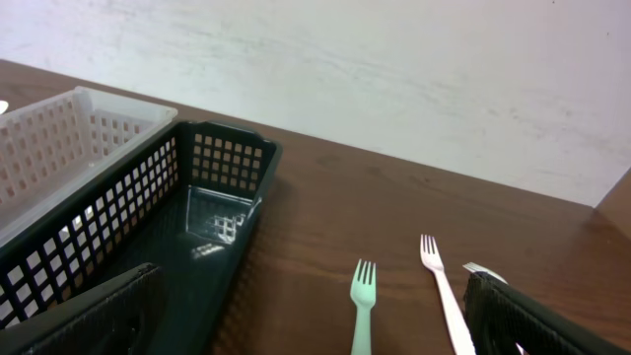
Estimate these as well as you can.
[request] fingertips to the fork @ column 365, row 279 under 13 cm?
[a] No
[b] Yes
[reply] a
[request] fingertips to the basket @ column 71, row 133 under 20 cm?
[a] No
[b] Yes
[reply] a
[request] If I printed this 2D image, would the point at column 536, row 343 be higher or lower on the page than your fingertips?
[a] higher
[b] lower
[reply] b
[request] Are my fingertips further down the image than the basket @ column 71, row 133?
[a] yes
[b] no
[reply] a
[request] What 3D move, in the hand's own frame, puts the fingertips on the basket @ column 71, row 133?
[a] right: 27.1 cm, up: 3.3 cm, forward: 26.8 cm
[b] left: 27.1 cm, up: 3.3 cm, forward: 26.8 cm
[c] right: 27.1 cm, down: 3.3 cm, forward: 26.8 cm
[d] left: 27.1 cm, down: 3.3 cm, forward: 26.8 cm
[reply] d
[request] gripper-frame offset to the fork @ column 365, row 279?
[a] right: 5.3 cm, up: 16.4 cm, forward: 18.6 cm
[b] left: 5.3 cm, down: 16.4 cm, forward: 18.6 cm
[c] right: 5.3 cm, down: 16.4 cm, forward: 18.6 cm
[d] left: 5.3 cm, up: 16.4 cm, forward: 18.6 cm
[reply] c
